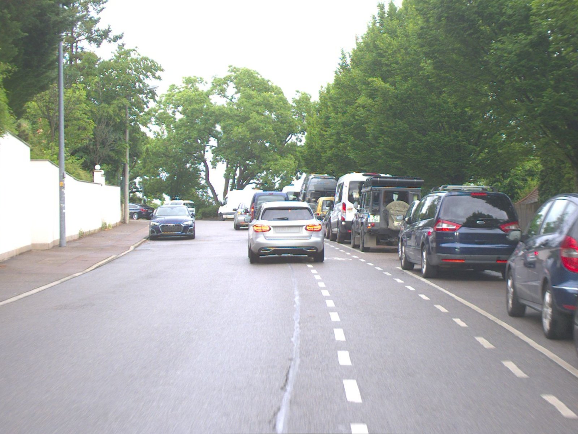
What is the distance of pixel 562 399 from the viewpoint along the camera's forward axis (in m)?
9.40

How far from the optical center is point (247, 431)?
809cm

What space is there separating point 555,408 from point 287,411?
1.96 m

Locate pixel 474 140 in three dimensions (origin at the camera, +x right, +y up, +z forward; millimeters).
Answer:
(5491, 2227, 36468)

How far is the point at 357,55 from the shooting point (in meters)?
46.7

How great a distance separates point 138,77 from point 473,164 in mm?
42060

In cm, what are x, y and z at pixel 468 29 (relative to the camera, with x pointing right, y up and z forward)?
(336, 349, 2312)

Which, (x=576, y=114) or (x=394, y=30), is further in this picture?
(x=394, y=30)

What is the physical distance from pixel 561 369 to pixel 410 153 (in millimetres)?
26694

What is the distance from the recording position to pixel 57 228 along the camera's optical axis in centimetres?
4044

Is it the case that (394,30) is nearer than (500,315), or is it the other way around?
(500,315)

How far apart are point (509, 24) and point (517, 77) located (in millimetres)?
1011

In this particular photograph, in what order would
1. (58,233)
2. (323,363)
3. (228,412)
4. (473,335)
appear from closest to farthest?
(228,412) → (323,363) → (473,335) → (58,233)

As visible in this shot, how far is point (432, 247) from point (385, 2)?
55.6 ft

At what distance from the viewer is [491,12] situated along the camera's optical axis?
22.8 m

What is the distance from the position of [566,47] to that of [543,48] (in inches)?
16.2

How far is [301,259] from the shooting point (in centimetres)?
2990

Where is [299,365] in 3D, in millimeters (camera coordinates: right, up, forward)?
(96, -1336, 11237)

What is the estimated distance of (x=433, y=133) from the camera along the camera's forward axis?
37.8 meters

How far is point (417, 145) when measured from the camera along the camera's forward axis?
37448 mm

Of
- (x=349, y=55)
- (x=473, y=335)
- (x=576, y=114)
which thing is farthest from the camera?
(x=349, y=55)

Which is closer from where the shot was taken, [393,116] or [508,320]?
[508,320]

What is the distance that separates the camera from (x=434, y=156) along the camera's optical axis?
122 ft
